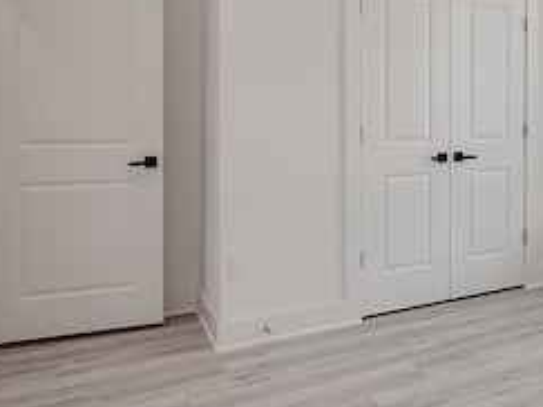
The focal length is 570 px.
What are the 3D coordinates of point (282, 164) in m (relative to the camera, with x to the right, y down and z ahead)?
(0.09, -0.23, 3.32)

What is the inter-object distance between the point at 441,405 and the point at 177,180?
7.18ft

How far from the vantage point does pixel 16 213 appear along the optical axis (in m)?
3.64

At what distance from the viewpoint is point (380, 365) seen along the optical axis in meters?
2.91

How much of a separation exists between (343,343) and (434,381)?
26.2 inches

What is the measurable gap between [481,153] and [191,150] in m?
1.87

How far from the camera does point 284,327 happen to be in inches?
134

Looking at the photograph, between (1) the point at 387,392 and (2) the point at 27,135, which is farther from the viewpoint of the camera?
(2) the point at 27,135

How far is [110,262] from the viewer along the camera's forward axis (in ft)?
12.2

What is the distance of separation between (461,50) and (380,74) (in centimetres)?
62

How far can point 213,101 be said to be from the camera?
3332mm

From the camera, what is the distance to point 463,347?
300 centimetres

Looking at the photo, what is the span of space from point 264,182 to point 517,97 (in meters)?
1.85

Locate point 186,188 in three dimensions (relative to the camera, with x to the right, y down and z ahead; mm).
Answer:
(-464, -113, 3941)

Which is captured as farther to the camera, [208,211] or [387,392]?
[208,211]

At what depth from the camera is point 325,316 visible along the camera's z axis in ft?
11.4

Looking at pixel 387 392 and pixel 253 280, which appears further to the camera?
pixel 253 280

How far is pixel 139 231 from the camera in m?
3.74

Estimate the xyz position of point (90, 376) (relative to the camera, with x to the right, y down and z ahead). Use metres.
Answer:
(-0.76, 0.78, 3.20)

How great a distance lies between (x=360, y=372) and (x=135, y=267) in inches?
60.4

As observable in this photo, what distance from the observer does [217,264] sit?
3.38 meters
